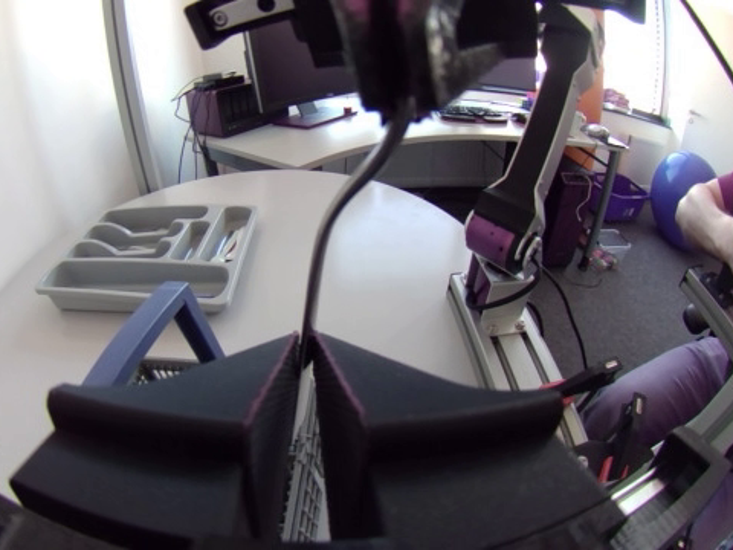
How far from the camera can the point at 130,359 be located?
0.408 ft

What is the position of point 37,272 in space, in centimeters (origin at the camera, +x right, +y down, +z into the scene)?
(-69.8, 1.2, 49.4)

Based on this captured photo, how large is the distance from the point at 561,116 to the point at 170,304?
0.41m

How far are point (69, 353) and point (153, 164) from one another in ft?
2.01

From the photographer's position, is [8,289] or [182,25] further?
[182,25]

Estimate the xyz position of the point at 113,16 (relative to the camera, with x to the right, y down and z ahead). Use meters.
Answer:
(-0.580, -0.629, 0.487)

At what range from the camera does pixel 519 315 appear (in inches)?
15.40

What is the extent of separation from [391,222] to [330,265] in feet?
0.56

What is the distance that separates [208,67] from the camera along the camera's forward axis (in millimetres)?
1704

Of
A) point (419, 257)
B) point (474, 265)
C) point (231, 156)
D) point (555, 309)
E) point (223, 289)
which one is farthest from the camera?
point (555, 309)

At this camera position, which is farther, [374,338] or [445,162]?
[445,162]

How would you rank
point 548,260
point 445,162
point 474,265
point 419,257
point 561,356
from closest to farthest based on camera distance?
point 474,265 < point 419,257 < point 561,356 < point 548,260 < point 445,162

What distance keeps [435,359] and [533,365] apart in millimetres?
117

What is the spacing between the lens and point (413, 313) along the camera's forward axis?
0.46 m

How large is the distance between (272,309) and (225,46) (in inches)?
78.33

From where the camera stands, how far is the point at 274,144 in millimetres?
1086

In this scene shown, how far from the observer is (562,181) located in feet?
4.62

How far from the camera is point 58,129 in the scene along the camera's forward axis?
1.963 feet

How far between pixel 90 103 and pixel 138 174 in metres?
0.35

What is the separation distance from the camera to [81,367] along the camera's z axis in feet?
1.11

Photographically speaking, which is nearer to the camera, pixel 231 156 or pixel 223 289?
pixel 223 289

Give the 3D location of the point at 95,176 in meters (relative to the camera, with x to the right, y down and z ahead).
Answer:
(-0.835, -0.301, 0.803)

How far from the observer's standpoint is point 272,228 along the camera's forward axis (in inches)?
24.93
